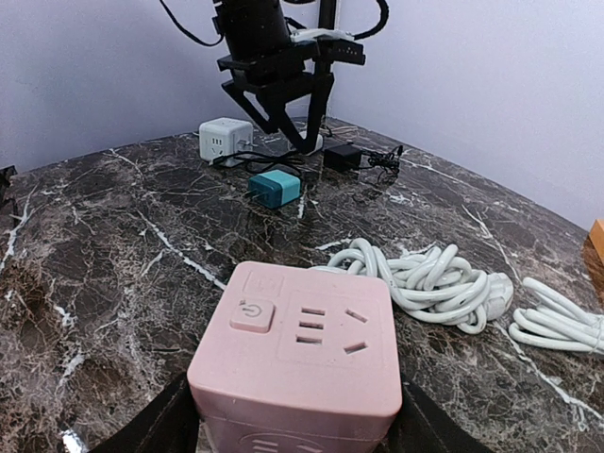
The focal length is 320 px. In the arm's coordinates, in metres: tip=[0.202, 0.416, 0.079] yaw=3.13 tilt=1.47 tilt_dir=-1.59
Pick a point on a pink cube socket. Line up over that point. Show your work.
Pink cube socket: at (298, 359)
Spot straight below the gripper: (294, 391)
Offset right in the picture ~ 0.000 m
Offset up in the picture ~ 0.001 m
Picture right, in the arm's axes = (cos(yaw), sin(yaw)) = (cos(3.13), sin(3.13)) = (-1.000, 0.012)
Picture up, in the arm's axes = (-sin(yaw), cos(yaw)) = (-0.012, -1.000)
Move = offset right * picture right + offset up * picture up = 0.000 * (-1.000, 0.012) + 0.001 * (-0.012, -1.000) = (0.000, -0.001) m
New position = tip + move = (0.202, 0.416) + (0.000, -0.001) = (0.202, 0.415) m
Length of the move = sqrt(0.000**2 + (-0.001)**2) = 0.001 m
Lined up before the move (within 0.02 m)? 0.001 < 0.02, so yes
